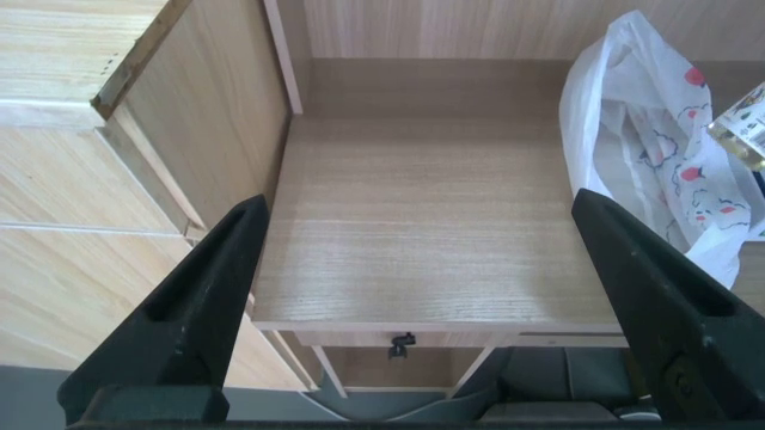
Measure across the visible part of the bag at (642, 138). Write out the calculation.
Real span ~ 28.6 cm
Opposite edges: (572, 68), (743, 239)
Span in pixels = sqrt((743 - 572)**2 + (239 - 68)**2) = 242 px
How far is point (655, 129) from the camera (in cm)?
54.1
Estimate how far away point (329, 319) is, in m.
0.42
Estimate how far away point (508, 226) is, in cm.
49.2
